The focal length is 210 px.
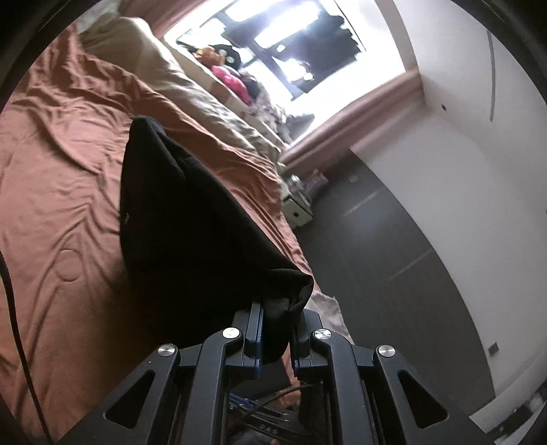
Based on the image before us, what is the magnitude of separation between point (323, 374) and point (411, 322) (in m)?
1.598

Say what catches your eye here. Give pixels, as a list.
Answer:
- black garment (178, 219)
- brown bedspread (58, 192)

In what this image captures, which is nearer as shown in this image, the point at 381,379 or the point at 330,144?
the point at 381,379

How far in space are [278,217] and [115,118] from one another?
83.5 centimetres

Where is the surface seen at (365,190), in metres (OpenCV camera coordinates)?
(0.825, -0.422, 1.761)

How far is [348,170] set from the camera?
1930 millimetres

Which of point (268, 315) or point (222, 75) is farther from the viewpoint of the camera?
point (222, 75)

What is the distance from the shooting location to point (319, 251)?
1.831 metres

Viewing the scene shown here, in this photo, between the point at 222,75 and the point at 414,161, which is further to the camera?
the point at 414,161

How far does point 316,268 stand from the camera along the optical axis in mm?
1793

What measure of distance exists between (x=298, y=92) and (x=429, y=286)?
2.288 meters

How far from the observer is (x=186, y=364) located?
0.064 metres

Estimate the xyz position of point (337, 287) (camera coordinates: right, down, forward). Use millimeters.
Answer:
(508, 409, 1632)

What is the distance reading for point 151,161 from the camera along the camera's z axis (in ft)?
0.400

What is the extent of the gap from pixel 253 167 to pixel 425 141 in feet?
5.907

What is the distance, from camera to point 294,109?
6.707 feet

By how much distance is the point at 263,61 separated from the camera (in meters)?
1.661

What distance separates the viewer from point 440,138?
4.673ft
